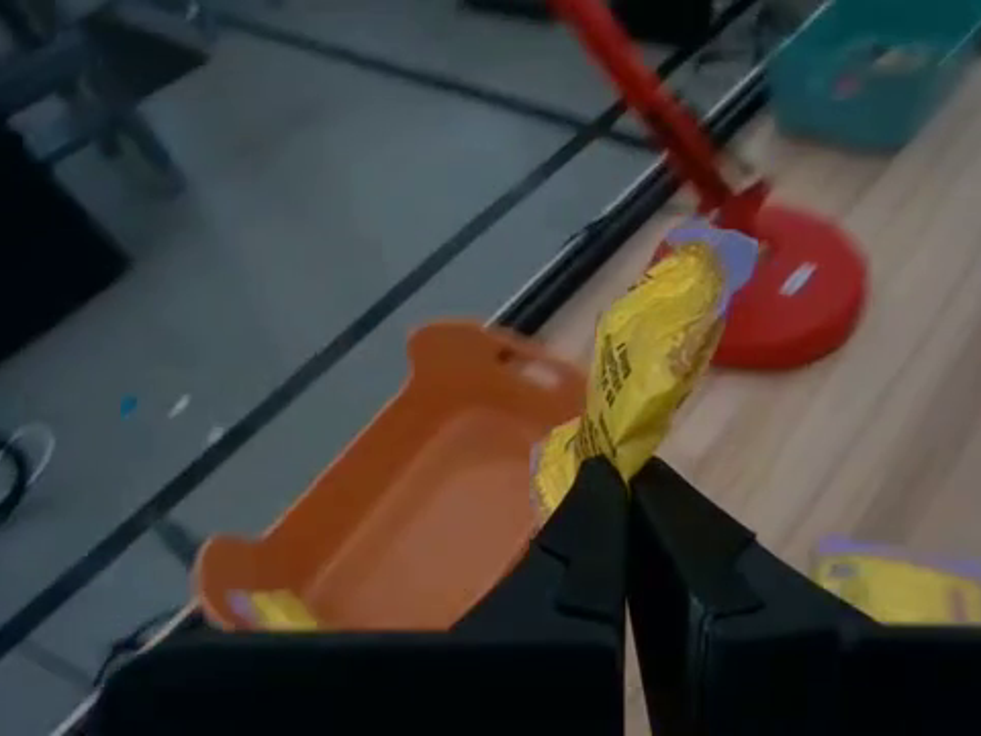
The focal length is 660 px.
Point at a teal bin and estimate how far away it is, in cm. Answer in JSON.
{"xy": [828, 105], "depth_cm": 53.7}
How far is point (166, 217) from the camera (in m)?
2.314
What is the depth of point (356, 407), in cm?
161.4
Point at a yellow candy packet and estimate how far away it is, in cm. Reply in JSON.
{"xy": [661, 326], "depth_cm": 10.3}
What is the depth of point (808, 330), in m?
0.415
